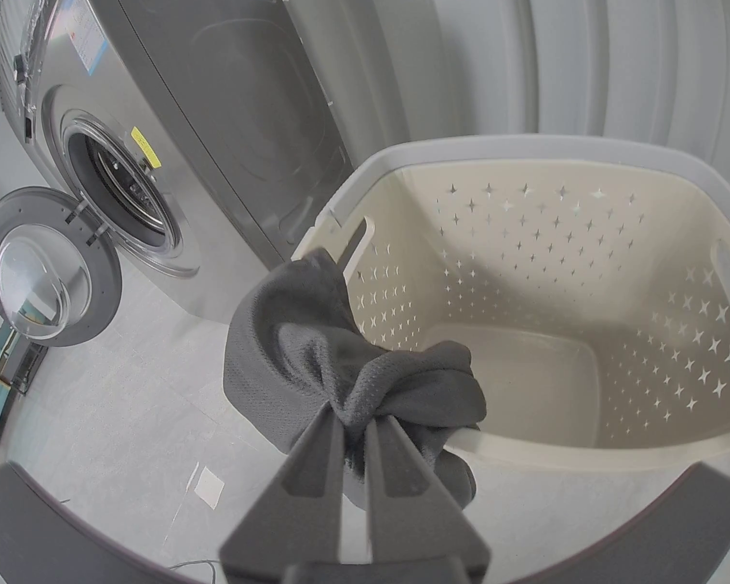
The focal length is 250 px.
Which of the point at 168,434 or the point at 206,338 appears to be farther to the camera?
the point at 206,338

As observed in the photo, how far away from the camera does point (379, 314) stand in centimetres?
32.4

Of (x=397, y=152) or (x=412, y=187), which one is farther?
(x=412, y=187)

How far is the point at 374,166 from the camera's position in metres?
0.254

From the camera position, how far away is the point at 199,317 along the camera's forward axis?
778 millimetres

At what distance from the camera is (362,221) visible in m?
0.277

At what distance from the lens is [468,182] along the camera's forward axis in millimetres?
255

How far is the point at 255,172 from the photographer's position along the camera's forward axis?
30.9cm

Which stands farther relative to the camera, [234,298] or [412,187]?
[234,298]

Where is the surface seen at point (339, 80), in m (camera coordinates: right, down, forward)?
(-0.058, -0.526, 0.495)

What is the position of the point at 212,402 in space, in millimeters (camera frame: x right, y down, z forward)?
(-384, 291, 554)

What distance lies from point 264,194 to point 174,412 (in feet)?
2.199

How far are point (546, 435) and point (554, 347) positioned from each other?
155 millimetres

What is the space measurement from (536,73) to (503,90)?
95 millimetres

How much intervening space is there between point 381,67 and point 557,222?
1.713ft

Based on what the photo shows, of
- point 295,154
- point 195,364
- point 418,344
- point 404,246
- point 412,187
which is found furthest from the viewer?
point 195,364

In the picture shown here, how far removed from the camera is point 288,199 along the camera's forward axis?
1.245ft

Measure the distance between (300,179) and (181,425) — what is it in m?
0.688

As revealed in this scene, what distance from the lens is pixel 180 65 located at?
17.0 cm

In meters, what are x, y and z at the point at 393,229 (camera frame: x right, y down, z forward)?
(0.036, -0.077, 0.304)

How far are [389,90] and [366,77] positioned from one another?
85mm

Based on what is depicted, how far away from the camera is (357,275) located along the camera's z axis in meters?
0.270

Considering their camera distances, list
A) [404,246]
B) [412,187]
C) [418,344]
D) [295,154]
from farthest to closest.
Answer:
[418,344]
[295,154]
[404,246]
[412,187]
